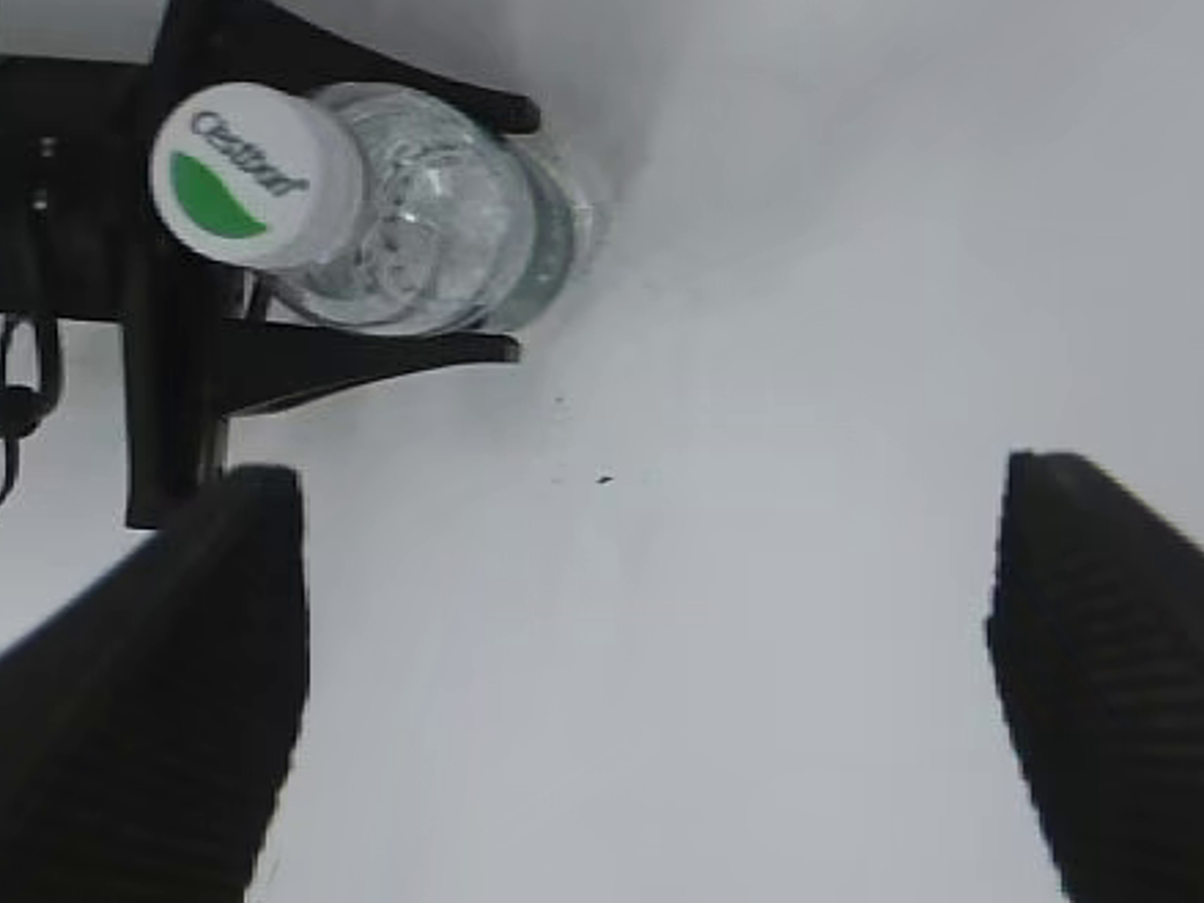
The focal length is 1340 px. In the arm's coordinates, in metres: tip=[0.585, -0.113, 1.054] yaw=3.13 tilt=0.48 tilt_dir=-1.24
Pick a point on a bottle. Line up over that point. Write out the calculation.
Bottle: pixel (305, 201)
Where the gripper would land: (801, 392)
Error right in the image ≈ -0.081 m
Error up in the image ≈ 0.043 m
Image right, in the arm's axes = (cos(yaw), sin(yaw)) = (cos(3.13), sin(3.13)) = (-1.000, 0.012)
Image up, in the arm's axes = (-sin(yaw), cos(yaw)) = (-0.012, -1.000)
Move = error right × image right + error up × image up = -0.081 × (-1.000, 0.012) + 0.043 × (-0.012, -1.000) = (0.080, -0.044) m
Target = tip + move = (0.585, -0.113) + (0.080, -0.044) = (0.665, -0.157) m
Distance to move = √(0.080² + (-0.044)²) = 0.091 m
Lined up before the move (within 0.02 m)? 0.091 ≥ 0.02, so no
